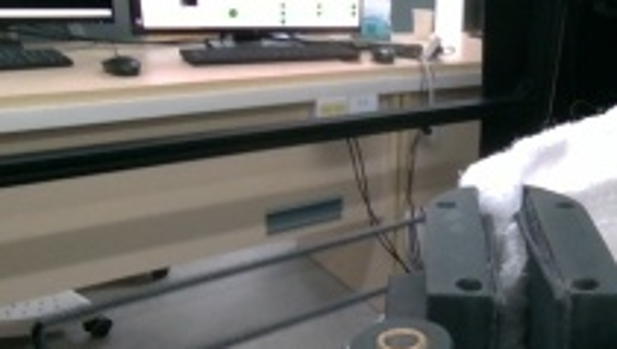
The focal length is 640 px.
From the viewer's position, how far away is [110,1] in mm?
1664

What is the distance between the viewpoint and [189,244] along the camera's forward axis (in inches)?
59.95

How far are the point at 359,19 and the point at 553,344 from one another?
6.152 ft

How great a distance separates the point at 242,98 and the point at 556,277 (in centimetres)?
137.7

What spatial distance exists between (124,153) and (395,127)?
497 mm

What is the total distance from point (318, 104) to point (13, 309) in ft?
3.09

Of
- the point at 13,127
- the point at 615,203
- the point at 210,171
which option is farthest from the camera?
the point at 210,171

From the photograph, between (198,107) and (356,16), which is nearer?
(198,107)

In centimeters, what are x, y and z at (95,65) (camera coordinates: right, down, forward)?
(-44.5, -23.2, 150.5)

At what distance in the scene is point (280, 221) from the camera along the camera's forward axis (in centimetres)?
161.0

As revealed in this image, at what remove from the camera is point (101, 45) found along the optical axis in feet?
5.58

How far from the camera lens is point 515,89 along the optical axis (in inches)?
56.38

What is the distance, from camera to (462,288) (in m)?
0.08

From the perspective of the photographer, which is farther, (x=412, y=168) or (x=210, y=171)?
(x=412, y=168)

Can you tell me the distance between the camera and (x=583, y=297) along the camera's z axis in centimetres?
7.1

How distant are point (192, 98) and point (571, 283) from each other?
1.34 meters

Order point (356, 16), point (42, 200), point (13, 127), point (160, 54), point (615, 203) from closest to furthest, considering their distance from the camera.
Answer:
1. point (615, 203)
2. point (13, 127)
3. point (42, 200)
4. point (160, 54)
5. point (356, 16)

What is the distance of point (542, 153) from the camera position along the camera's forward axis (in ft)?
0.38

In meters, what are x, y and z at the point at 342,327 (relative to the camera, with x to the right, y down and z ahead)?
(0.100, 0.429, 1.792)

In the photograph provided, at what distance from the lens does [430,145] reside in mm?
1708

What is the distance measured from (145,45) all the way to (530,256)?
1730mm

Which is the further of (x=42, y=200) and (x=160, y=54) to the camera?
(x=160, y=54)

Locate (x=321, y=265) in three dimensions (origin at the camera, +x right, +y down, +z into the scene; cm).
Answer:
(5.3, 30.3, 214.4)
